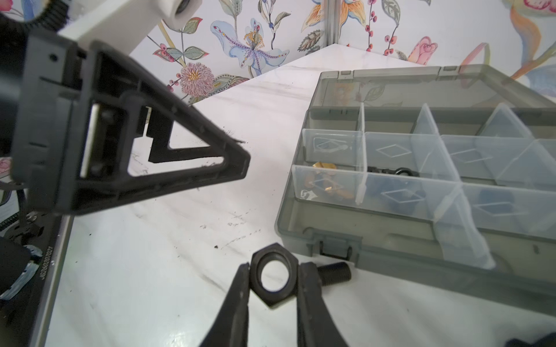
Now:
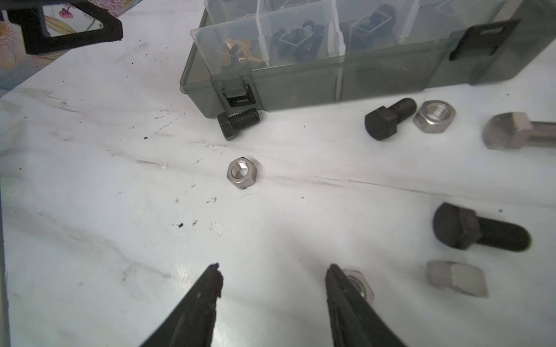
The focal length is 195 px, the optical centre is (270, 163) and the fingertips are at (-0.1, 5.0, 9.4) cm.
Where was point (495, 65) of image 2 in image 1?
out of view
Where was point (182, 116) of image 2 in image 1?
[256, 233]
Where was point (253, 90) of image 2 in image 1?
[353, 253]
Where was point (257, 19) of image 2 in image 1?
[364, 176]
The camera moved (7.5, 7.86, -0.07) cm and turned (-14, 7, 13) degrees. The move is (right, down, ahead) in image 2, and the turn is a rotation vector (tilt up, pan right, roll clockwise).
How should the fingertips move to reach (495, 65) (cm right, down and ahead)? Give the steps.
In image 1: out of view, so can't triangulate
Depth by eye ≈ 15.4 cm
Right of the camera ≈ 17.9 cm
Down from the camera ≈ -7.2 cm
From the fingertips = (right, down, depth) - fingertips = (17.9, -7.2, 15.4) - (-0.1, 5.0, 9.4) = (18.0, -12.2, 6.0) cm
Would closing now pinch that exact spot? no
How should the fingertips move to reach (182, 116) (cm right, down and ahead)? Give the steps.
In image 1: (256, 233)
Lens distortion: small, but non-square pixels can throw off triangulation
Depth by eye ≈ 23.8 cm
Right of the camera ≈ -10.8 cm
Down from the camera ≈ -5.3 cm
From the fingertips = (right, down, depth) - fingertips = (-10.8, -5.3, 23.8) - (-0.1, 5.0, 9.4) = (-10.7, -10.3, 14.4) cm
Would closing now pinch that exact spot? no
